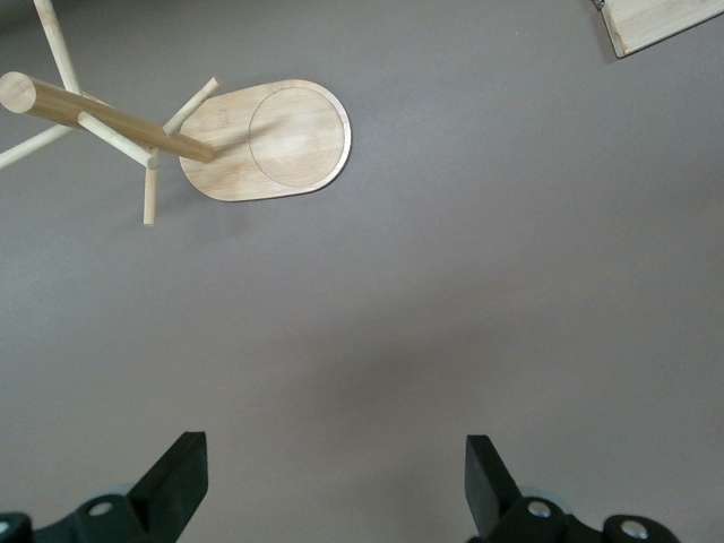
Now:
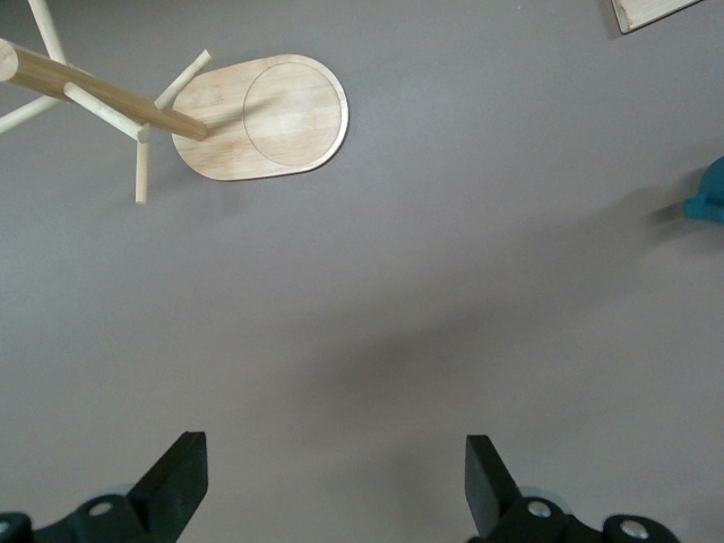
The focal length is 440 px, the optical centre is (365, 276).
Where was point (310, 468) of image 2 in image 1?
[313, 488]
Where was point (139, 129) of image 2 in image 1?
[149, 156]
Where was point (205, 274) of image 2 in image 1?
[210, 293]
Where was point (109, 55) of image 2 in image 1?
[119, 82]
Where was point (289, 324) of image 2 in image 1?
[292, 342]
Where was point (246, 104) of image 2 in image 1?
[251, 127]
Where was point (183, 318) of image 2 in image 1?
[188, 336]
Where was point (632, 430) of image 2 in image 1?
[638, 449]
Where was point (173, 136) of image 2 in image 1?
[180, 159]
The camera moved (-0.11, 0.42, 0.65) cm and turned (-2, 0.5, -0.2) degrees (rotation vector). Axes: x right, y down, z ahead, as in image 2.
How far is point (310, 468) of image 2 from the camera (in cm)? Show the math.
Same point in image 1: (313, 488)
Lens distortion: small
Corrected for the turn = (313, 488) rotated by (2, -0.5, 0.2) degrees = (309, 469)
Shift in x = 309 - 310 = -1 px, too small to triangulate
Depth ≈ 61.5 cm
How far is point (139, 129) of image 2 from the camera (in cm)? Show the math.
Same point in image 1: (149, 156)
Lens distortion: small
Corrected for the turn = (149, 156) rotated by (2, -0.5, 0.2) degrees = (142, 138)
Shift in y = 138 - 129 = 9 px, too small to triangulate
Depth ≈ 28.5 cm
